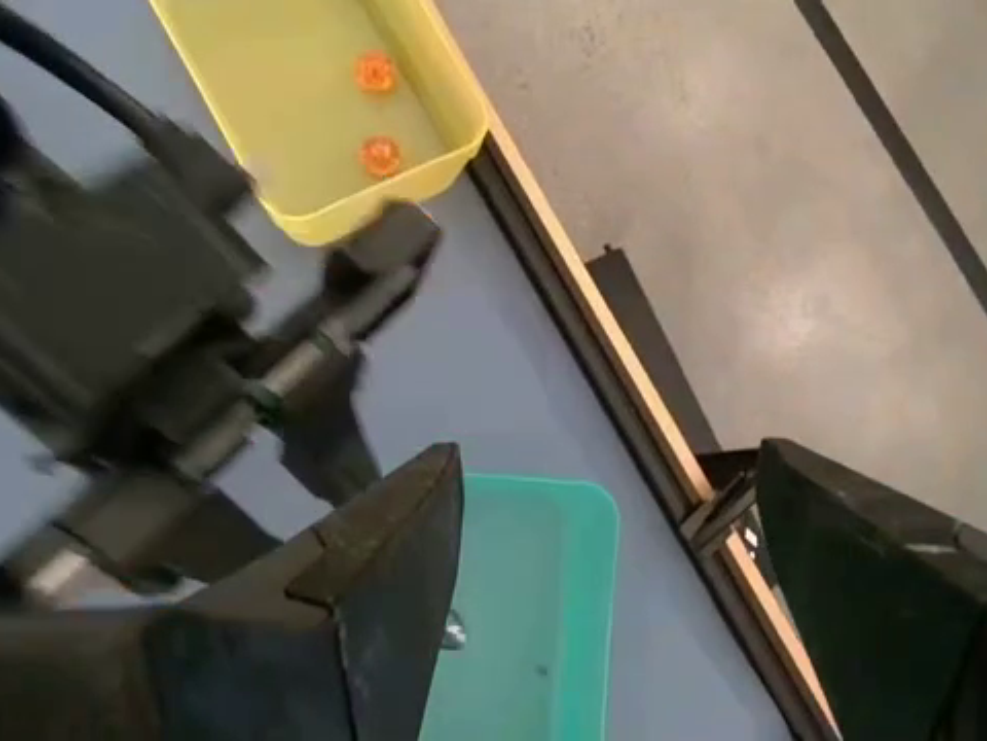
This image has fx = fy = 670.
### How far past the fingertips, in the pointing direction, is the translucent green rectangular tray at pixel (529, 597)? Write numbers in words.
twenty-two centimetres

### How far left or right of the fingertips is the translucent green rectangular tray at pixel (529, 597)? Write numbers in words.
two centimetres left

